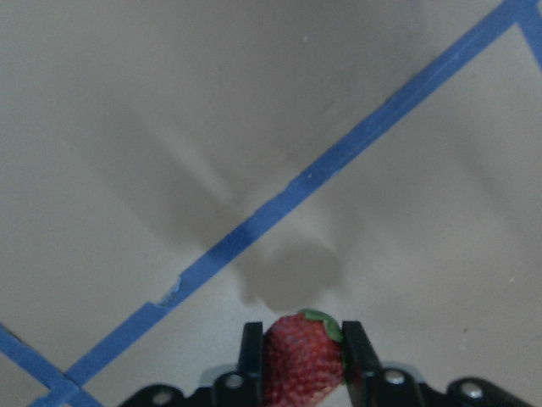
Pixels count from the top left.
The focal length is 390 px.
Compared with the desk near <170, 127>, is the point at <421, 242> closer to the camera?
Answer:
No.
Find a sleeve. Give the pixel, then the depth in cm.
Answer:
There isn't a sleeve in this view.
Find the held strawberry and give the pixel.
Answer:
<298, 369>
